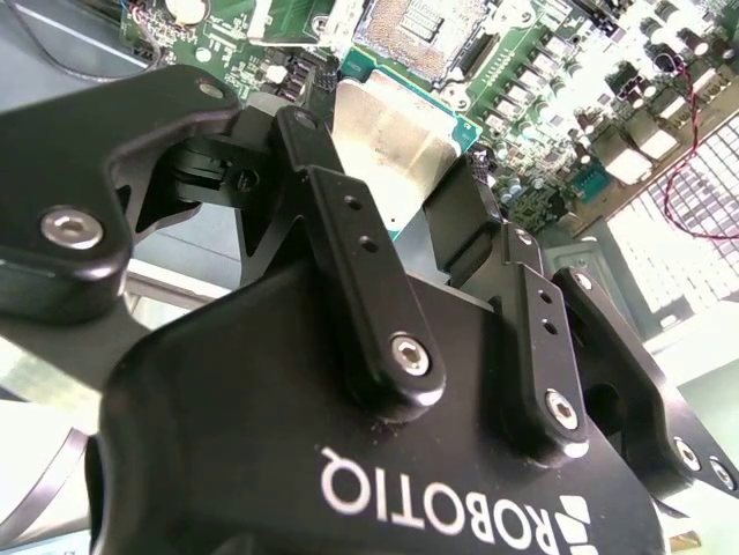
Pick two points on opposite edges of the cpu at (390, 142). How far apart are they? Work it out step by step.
Real span ≈ 4.4 cm
Endpoints: (336, 97), (436, 181)
Apparent span = √((436 - 336)² + (181 - 97)²) = 131 px
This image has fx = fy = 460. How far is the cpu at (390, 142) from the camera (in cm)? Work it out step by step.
Depth = focal length · real span / apparent span = 460 · 4.4 / 131 = 15.5 cm
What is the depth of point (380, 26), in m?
0.240
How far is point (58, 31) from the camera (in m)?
0.233
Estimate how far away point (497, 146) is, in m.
0.294
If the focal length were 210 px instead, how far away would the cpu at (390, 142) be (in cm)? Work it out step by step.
Depth = focal length · real span / apparent span = 210 · 4.4 / 131 = 7.1 cm
